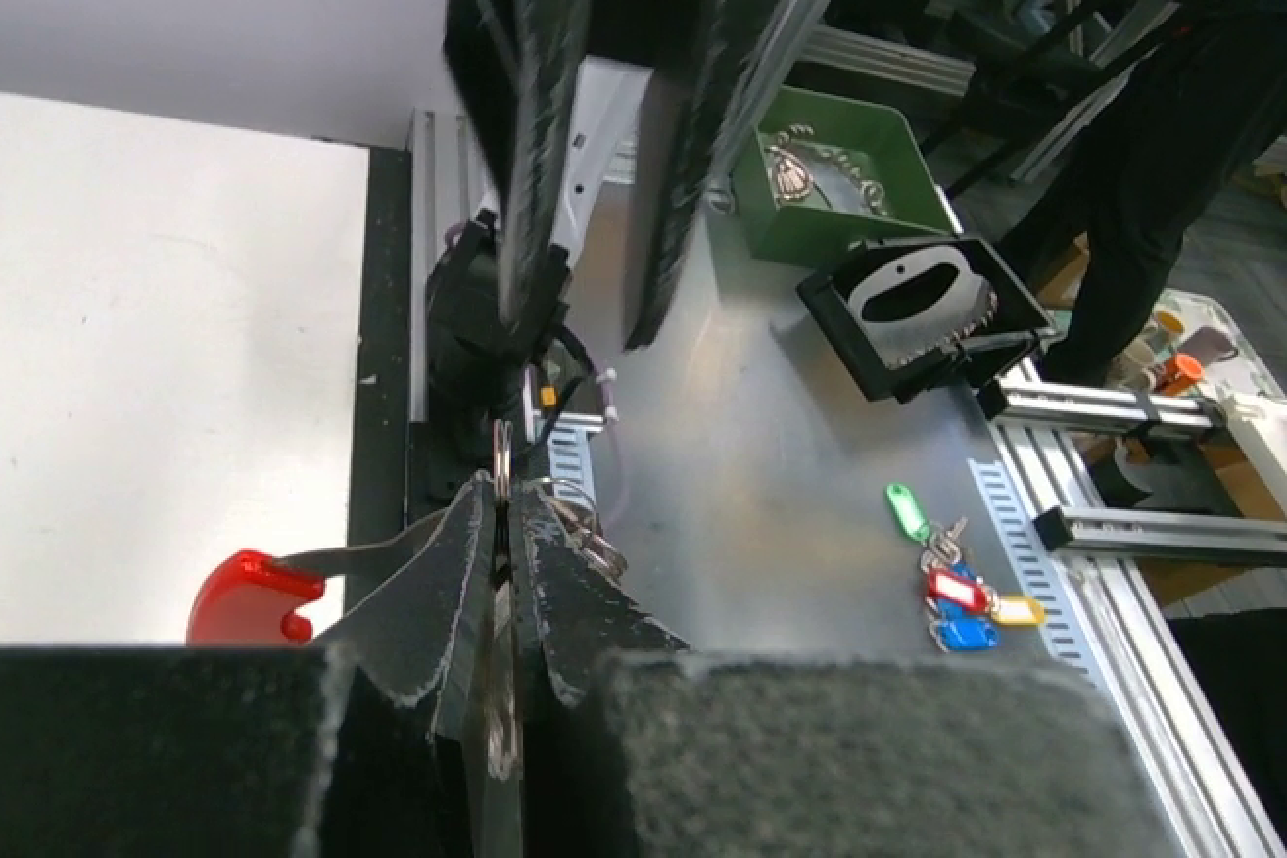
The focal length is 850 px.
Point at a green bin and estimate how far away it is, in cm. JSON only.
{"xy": [798, 232], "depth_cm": 76.6}
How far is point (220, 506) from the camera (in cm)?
51.2
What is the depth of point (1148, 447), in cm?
77.7
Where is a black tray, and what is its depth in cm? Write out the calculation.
Position in the image: (972, 359)
Opposite edges: (881, 242), (979, 389)
Size in the image = √((979 - 881)² + (389 - 242)²) = 177 px
True size ≈ 15.3 cm
Distance from the camera = focal length · true size / size in the image = 850 · 15.3 / 177 = 73.5 cm
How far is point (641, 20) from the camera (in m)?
0.183
